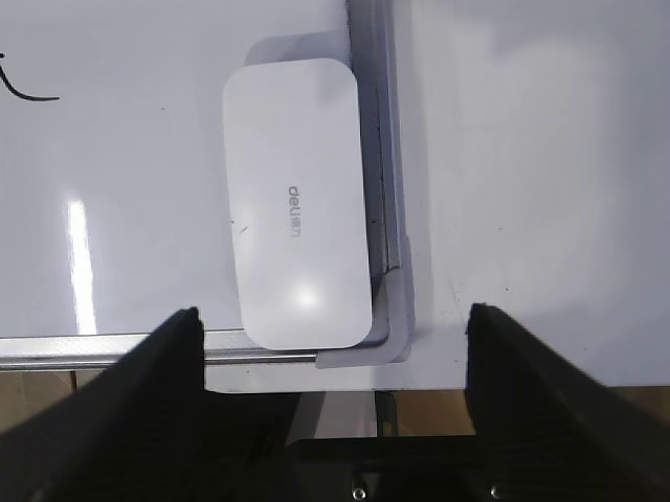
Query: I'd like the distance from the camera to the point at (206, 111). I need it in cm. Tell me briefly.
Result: Approximately 25.3 centimeters.
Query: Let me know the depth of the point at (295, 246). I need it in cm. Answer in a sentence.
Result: I'd say 22.5 centimeters.
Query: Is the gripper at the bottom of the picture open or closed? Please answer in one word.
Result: Open
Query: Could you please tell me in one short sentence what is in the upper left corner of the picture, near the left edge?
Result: It is a short, curved black line on the white surface.
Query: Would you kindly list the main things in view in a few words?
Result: White rounded deli-branded object, whiteboard-like surfaces, metallic edging, dark gripper fingers
